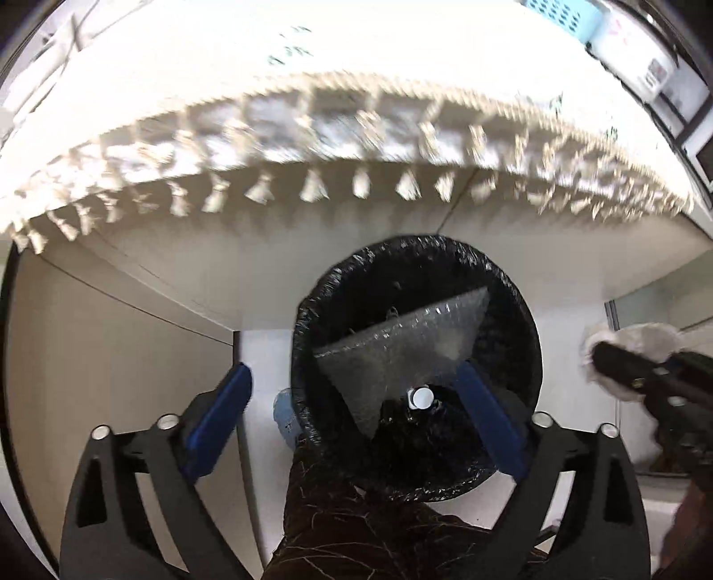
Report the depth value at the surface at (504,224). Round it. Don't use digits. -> twenty-five centimetres
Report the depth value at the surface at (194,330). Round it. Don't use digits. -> fifty-one centimetres
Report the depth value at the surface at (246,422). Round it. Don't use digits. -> seventy-seven centimetres
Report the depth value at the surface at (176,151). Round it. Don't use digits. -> ten centimetres
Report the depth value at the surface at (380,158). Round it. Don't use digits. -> thirteen centimetres
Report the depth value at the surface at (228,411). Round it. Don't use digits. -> eight centimetres
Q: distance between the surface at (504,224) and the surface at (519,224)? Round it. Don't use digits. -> two centimetres
